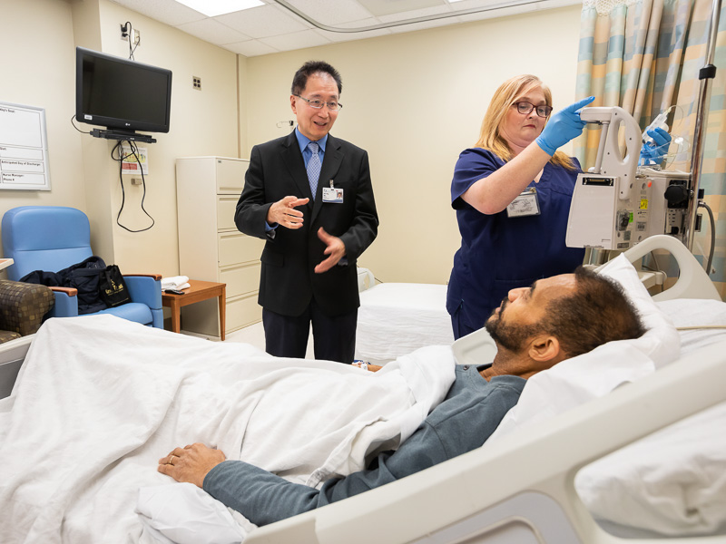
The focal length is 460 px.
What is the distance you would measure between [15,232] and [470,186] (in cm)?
315

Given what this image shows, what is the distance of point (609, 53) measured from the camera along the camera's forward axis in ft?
9.88

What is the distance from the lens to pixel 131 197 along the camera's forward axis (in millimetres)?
3777

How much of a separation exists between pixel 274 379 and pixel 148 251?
10.4ft

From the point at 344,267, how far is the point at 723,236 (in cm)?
208

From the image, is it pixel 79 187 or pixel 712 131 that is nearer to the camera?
pixel 712 131

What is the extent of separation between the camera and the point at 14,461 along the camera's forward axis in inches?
42.8

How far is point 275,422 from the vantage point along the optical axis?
1.13 m

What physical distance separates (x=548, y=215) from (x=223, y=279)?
319 cm

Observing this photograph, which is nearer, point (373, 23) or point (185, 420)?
point (185, 420)

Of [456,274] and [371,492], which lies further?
[456,274]

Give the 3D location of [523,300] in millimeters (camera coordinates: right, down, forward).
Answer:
(367, 66, 1062)

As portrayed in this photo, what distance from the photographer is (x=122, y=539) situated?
896 mm

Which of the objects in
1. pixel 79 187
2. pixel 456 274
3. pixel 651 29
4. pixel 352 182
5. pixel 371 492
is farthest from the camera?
pixel 79 187

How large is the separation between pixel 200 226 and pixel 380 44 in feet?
7.73

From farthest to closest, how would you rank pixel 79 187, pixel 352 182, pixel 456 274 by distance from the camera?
pixel 79 187, pixel 352 182, pixel 456 274

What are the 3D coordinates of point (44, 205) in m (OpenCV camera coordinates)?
(-2.38, -0.50, 3.45)

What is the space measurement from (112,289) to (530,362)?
2.99 m

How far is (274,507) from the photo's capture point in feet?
2.70

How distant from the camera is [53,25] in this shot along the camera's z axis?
3.43m

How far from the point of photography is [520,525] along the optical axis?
0.48 meters

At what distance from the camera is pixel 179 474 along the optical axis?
1031 mm

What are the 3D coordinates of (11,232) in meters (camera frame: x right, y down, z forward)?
(-2.37, -0.27, 3.12)
